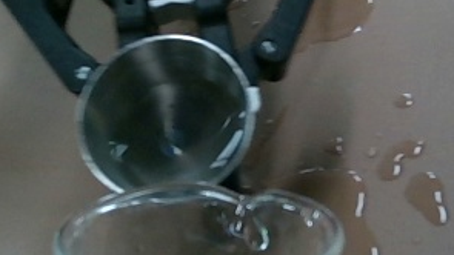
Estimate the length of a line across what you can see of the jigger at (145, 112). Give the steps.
True size ≈ 5.6 cm
Edges: (76, 118), (256, 104)
Size in the image = sqrt((256 - 76)^2 + (118 - 104)^2) = 181 px
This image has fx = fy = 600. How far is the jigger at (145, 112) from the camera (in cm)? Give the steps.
Depth = focal length * true size / size in the image = 600 * 5.6 / 181 = 18.6 cm
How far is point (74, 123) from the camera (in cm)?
38.7
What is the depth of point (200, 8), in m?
0.213
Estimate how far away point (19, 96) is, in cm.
42.8
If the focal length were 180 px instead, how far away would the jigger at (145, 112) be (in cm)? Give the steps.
Depth = focal length * true size / size in the image = 180 * 5.6 / 181 = 5.6 cm
